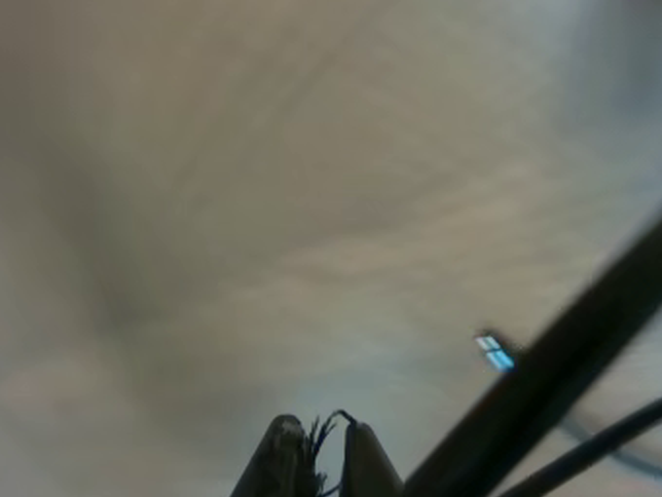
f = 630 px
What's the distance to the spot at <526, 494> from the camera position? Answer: Estimated at 339 millimeters.
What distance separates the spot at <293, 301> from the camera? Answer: Roughly 361 millimeters.
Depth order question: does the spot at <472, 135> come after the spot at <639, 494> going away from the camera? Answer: no
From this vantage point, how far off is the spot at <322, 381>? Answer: That's 388 millimeters.
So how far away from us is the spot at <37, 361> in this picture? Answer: Estimated at 656 millimeters.
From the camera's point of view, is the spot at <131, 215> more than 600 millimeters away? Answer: no
